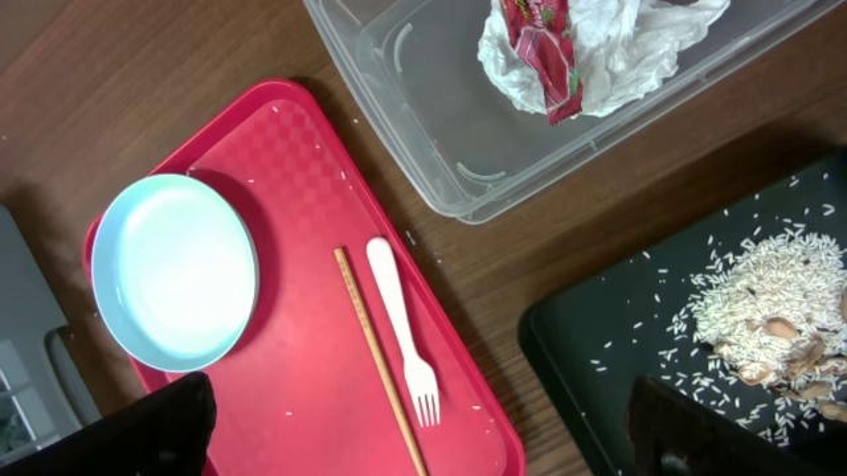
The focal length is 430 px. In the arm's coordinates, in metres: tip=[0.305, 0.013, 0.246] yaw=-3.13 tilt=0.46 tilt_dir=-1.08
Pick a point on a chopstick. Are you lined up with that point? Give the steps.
Chopstick: at (339, 251)
Where the gripper would land: (493, 273)
Offset right in the image ≈ -0.131 m
Offset up in the image ≈ 0.014 m
Image right, in the arm's axes = (cos(yaw), sin(yaw)) = (cos(-3.13), sin(-3.13)) = (-1.000, -0.012)
Image up, in the arm's axes = (-sin(yaw), cos(yaw)) = (0.012, -1.000)
Move = offset right × image right + offset up × image up = -0.131 × (-1.000, -0.012) + 0.014 × (0.012, -1.000) = (0.131, -0.012) m
Target = tip + move = (0.305, 0.013) + (0.131, -0.012) = (0.436, 0.001) m
Distance to move = √(0.131² + (-0.012)²) = 0.132 m
Lined up (within 0.02 m)? 0.132 ≥ 0.02, so no
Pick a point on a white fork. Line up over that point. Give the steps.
White fork: at (421, 382)
Where the gripper would land: (493, 273)
Offset right in the image ≈ -0.057 m
Offset up in the image ≈ -0.093 m
Image right, in the arm's axes = (cos(yaw), sin(yaw)) = (cos(-3.13), sin(-3.13)) = (-1.000, -0.012)
Image up, in the arm's axes = (-sin(yaw), cos(yaw)) = (0.012, -1.000)
Move = offset right × image right + offset up × image up = -0.057 × (-1.000, -0.012) + (-0.093) × (0.012, -1.000) = (0.056, 0.094) m
Target = tip + move = (0.305, 0.013) + (0.056, 0.094) = (0.361, 0.107) m
Distance to move = √(0.056² + 0.094²) = 0.109 m
Lined up to begin with (within 0.02 m)? 0.109 ≥ 0.02, so no
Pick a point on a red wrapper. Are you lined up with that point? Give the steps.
Red wrapper: at (536, 28)
Where the gripper would land: (493, 273)
Offset right in the image ≈ 0.030 m
Offset up in the image ≈ 0.175 m
Image right, in the arm's axes = (cos(yaw), sin(yaw)) = (cos(-3.13), sin(-3.13)) = (-1.000, -0.012)
Image up, in the arm's axes = (-sin(yaw), cos(yaw)) = (0.012, -1.000)
Move = offset right × image right + offset up × image up = 0.030 × (-1.000, -0.012) + 0.175 × (0.012, -1.000) = (-0.028, -0.175) m
Target = tip + move = (0.305, 0.013) + (-0.028, -0.175) = (0.277, -0.162) m
Distance to move = √((-0.028)² + (-0.175)²) = 0.177 m
Lined up (within 0.02 m)? 0.177 ≥ 0.02, so no
